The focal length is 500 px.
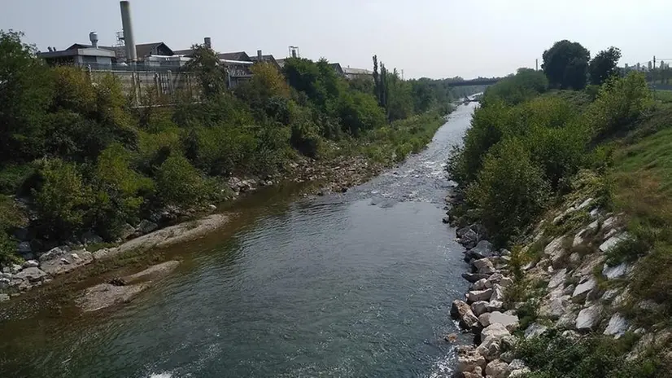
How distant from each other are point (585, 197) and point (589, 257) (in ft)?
18.6

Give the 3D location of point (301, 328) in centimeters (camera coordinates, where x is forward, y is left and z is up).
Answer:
(1634, 113, -458)

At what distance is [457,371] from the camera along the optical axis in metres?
13.3

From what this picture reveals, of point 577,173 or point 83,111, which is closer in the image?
point 577,173

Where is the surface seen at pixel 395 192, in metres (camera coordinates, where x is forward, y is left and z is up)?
(37.28, -4.47, -0.27)

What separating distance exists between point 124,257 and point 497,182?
718 inches

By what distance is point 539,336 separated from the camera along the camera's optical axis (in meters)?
13.0

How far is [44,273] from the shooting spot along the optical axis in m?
22.8

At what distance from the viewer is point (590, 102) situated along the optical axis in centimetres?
4847

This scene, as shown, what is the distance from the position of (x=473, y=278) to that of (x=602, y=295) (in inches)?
269

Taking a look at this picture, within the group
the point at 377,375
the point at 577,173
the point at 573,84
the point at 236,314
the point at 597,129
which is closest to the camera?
the point at 377,375

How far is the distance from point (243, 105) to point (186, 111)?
829cm

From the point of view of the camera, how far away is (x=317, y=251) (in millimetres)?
24359

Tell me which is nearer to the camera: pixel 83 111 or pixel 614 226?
pixel 614 226

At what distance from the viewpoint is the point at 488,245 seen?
2239 centimetres

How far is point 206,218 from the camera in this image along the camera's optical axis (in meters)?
31.3

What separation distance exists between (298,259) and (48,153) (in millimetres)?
17969

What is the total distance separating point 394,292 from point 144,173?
849 inches

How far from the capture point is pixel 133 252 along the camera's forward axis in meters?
25.1

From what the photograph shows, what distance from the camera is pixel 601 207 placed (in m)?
18.1

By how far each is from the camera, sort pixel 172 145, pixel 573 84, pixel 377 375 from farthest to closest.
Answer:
1. pixel 573 84
2. pixel 172 145
3. pixel 377 375

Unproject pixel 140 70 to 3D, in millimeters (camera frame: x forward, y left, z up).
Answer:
(46156, 18123, 10964)

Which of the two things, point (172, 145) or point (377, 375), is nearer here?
point (377, 375)
